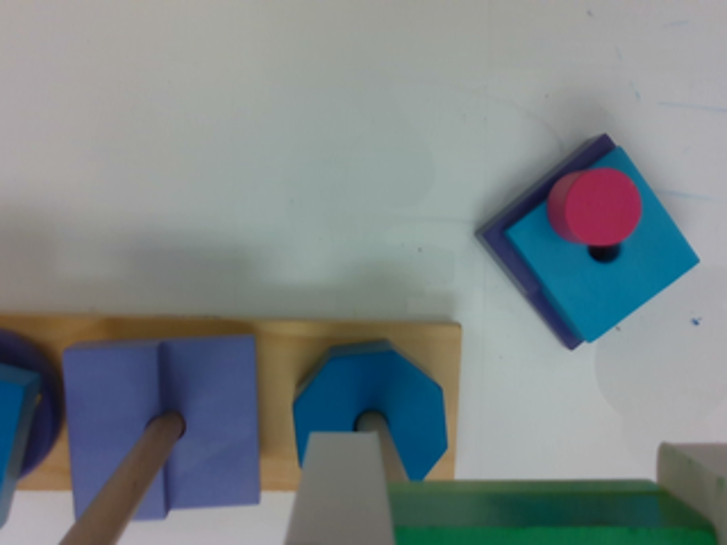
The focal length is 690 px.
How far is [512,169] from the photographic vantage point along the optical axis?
366 mm

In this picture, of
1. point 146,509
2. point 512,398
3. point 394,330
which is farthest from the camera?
point 512,398

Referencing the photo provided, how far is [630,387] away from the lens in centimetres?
37.9

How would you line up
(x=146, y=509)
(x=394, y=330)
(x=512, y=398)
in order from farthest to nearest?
(x=512, y=398) > (x=394, y=330) > (x=146, y=509)

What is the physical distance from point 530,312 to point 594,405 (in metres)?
0.062

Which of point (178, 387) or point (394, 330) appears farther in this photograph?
point (394, 330)

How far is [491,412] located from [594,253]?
0.328 feet

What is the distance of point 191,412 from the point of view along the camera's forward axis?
1.032ft

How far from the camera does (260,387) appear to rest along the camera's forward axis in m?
0.348

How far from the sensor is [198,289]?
360 millimetres

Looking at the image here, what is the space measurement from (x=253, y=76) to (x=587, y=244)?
18.3 centimetres

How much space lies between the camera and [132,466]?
9.95 inches

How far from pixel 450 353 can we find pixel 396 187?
0.090 metres

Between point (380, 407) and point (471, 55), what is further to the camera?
point (471, 55)

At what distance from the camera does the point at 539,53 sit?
1.186 ft

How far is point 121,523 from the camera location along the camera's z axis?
0.222m

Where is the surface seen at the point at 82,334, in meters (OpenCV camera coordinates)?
(-0.136, 0.031, 0.339)

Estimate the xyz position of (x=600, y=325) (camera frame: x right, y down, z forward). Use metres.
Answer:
(0.117, 0.027, 0.348)

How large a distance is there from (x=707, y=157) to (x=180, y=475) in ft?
1.017

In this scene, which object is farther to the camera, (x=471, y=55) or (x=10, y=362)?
(x=471, y=55)

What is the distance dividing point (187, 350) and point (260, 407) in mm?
56

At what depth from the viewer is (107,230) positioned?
355mm

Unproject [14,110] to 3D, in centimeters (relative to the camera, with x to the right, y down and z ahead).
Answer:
(-17.3, -8.0, 34.8)
